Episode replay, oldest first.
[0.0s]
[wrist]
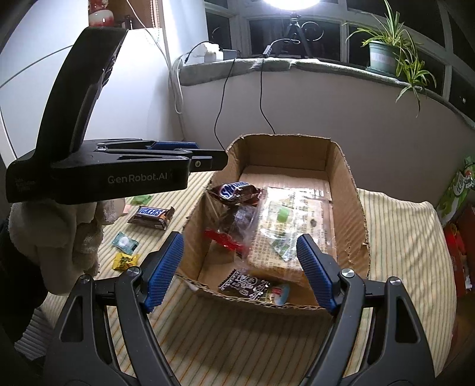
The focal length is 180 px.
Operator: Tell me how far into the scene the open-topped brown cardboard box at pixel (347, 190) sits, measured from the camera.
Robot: Approximately 20.1 centimetres.
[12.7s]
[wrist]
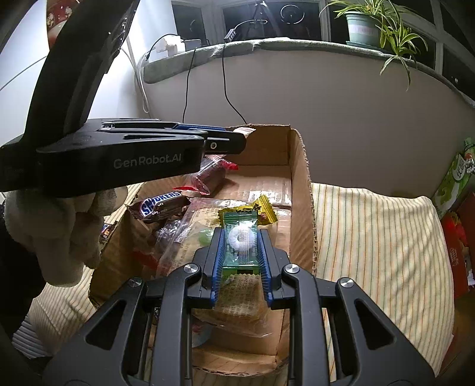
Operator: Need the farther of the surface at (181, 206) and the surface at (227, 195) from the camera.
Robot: The more distant is the surface at (227, 195).
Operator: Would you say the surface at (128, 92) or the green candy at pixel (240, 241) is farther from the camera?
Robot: The surface at (128, 92).
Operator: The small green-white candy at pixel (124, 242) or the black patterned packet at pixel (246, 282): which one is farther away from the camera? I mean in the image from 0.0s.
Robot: the small green-white candy
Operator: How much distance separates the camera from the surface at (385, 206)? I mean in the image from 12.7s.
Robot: Maybe 17.6 centimetres.
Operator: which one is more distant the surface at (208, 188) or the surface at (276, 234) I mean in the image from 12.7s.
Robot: Looks like the surface at (208, 188).
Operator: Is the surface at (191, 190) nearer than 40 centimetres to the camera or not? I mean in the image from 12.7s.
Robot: Yes.
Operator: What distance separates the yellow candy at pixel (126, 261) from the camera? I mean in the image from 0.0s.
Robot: Close to 19.6 centimetres.
